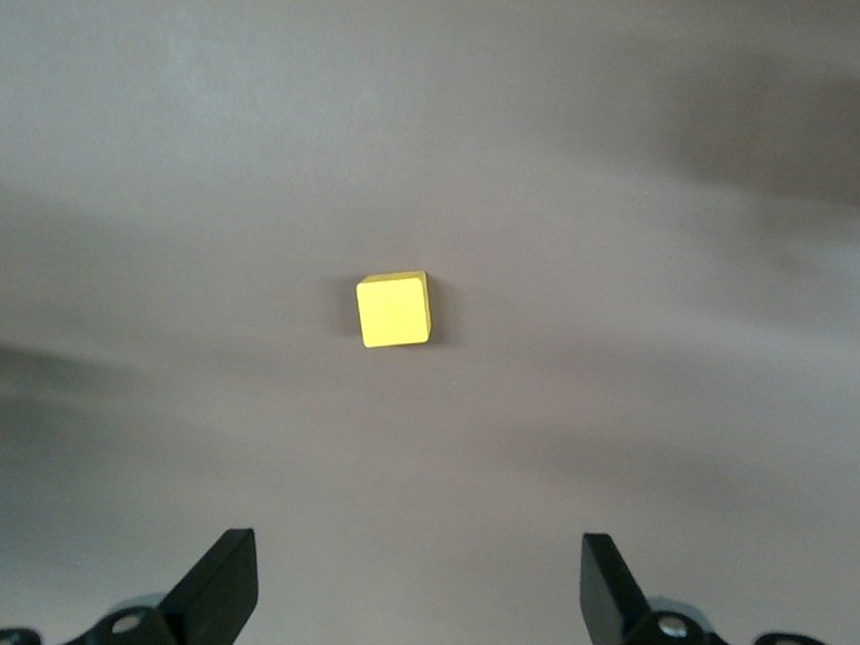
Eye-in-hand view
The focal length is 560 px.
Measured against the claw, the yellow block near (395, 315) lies left.
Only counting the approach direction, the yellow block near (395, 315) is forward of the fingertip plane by 0.261 m.
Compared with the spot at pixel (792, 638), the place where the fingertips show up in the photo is higher.
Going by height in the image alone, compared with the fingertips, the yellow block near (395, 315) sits higher.
